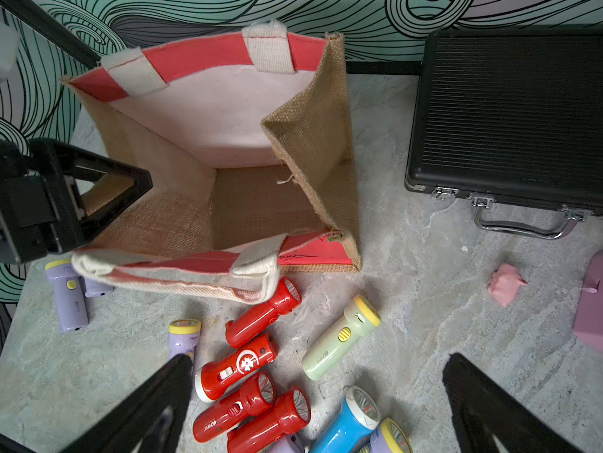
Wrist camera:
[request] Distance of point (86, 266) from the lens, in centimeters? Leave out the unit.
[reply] 18.9
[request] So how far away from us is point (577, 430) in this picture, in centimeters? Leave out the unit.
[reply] 29.0
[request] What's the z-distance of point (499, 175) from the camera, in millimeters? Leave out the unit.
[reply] 298
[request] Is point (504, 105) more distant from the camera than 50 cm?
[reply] no
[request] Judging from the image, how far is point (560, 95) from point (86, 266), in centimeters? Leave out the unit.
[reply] 51.6
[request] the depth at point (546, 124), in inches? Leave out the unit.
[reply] 11.6
